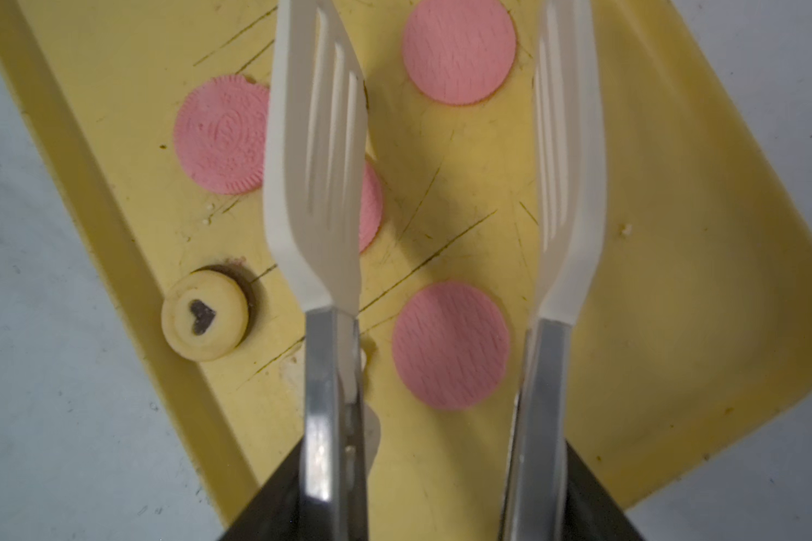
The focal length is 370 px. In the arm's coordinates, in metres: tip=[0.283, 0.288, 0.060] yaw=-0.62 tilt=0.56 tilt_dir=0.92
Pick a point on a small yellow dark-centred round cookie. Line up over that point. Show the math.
Small yellow dark-centred round cookie: at (203, 308)
Going straight down, the gripper lands at: (431, 398)
Offset right in the image ~ -0.082 m
Offset up in the image ~ 0.030 m
Image right, in the arm's axes = (cos(yaw), sin(yaw)) = (cos(-0.62), sin(-0.62)) = (0.814, -0.581)
Image up, in the arm's axes = (-sin(yaw), cos(yaw)) = (0.581, 0.814)
Move = offset right * image right + offset up * image up = -0.082 * (0.814, -0.581) + 0.030 * (0.581, 0.814) = (-0.049, 0.072) m
New position = tip + move = (0.283, 0.288) + (-0.049, 0.072) = (0.234, 0.360) m
Length of the move = sqrt((-0.049)**2 + 0.072**2) = 0.087 m
Already lined up (within 0.02 m)? 0.087 >= 0.02, so no
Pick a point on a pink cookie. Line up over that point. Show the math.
Pink cookie: at (458, 36)
Going straight down, the gripper lands at: (431, 398)
Offset right in the image ~ 0.010 m
Offset up in the image ~ 0.126 m
Image right, in the arm's axes = (cos(yaw), sin(yaw)) = (cos(-0.62), sin(-0.62)) = (0.814, -0.581)
Image up, in the arm's axes = (-sin(yaw), cos(yaw)) = (0.581, 0.814)
Move = offset right * image right + offset up * image up = 0.010 * (0.814, -0.581) + 0.126 * (0.581, 0.814) = (0.081, 0.097) m
New position = tip + move = (0.283, 0.288) + (0.081, 0.097) = (0.364, 0.385) m
Length of the move = sqrt(0.081**2 + 0.097**2) = 0.126 m
Already lined up (within 0.02 m)? 0.126 >= 0.02, so no
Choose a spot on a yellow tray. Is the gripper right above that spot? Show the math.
Yellow tray: at (123, 4)
Going straight down, the gripper lands at: (431, 398)
Offset right in the image ~ -0.123 m
Offset up in the image ~ 0.142 m
Image right, in the arm's axes = (cos(yaw), sin(yaw)) = (cos(-0.62), sin(-0.62)) = (0.814, -0.581)
Image up, in the arm's axes = (-sin(yaw), cos(yaw)) = (0.581, 0.814)
Move = offset right * image right + offset up * image up = -0.123 * (0.814, -0.581) + 0.142 * (0.581, 0.814) = (-0.018, 0.187) m
New position = tip + move = (0.283, 0.288) + (-0.018, 0.187) = (0.265, 0.475) m
Length of the move = sqrt((-0.018)**2 + 0.187**2) = 0.188 m
Lined up (within 0.02 m)? 0.188 >= 0.02, so no
